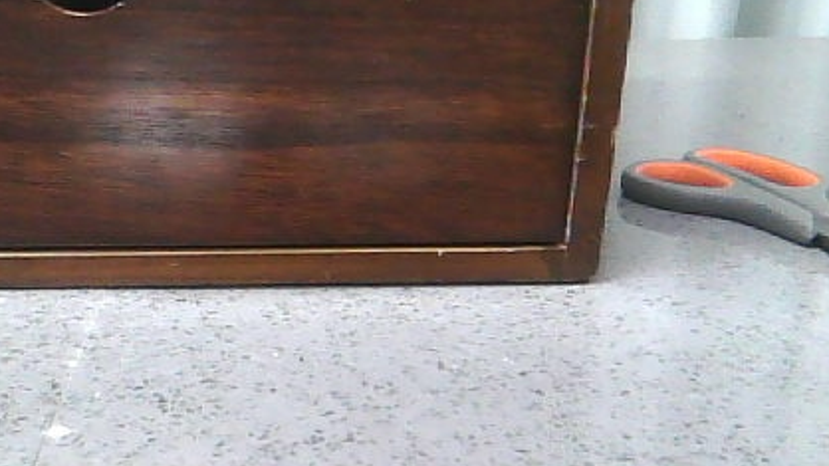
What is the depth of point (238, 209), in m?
0.34
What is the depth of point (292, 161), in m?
0.33
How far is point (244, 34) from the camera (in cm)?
31.6
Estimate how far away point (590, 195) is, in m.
0.33
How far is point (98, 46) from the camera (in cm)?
31.7
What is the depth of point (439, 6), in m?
0.31
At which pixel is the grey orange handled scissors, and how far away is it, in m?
(701, 181), 0.434 m
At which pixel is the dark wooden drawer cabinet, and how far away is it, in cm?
(407, 64), 31.8 cm
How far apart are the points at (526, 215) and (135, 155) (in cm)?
13.5
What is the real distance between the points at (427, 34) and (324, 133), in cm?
4.6
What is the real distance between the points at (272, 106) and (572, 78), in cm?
9.9
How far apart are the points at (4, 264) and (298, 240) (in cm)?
10.4
